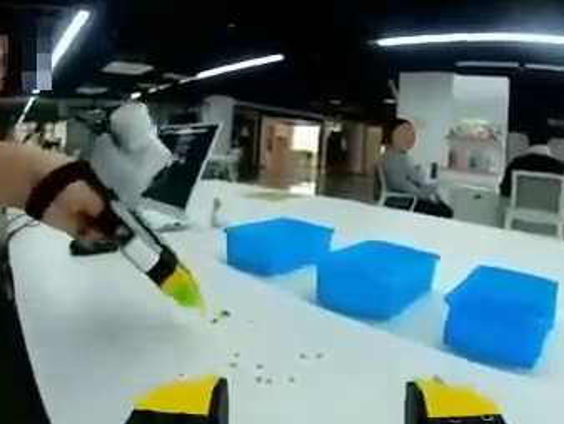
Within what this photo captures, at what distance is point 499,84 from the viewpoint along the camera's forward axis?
3371mm

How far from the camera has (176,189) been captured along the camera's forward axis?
834mm

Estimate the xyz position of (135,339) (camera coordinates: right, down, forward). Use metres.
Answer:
(-0.149, 0.127, 0.318)

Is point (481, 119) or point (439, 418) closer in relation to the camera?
point (439, 418)

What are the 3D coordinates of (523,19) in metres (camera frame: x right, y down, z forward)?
(2.247, -1.882, 2.411)

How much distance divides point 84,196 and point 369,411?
0.998ft

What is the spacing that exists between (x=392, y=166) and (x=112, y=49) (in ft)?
13.767

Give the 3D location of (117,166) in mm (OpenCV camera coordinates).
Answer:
(-149, -41, 292)

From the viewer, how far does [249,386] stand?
0.869 ft

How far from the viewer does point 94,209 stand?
29.4cm

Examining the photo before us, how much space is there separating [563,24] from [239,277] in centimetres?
369.1

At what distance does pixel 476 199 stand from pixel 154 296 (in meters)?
3.083

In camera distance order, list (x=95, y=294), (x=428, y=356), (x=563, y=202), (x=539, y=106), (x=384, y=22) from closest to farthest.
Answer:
(x=428, y=356)
(x=95, y=294)
(x=563, y=202)
(x=384, y=22)
(x=539, y=106)

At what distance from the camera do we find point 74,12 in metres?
3.128

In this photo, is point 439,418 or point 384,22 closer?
point 439,418

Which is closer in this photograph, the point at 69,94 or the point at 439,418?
the point at 439,418

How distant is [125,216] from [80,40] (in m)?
5.062

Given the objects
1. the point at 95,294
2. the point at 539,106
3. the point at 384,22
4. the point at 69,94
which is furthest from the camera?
the point at 69,94

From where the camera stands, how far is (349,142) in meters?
4.429

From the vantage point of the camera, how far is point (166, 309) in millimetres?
392

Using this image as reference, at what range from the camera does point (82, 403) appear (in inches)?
8.34

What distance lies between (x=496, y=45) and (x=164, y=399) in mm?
4758

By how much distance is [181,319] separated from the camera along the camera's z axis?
371 millimetres
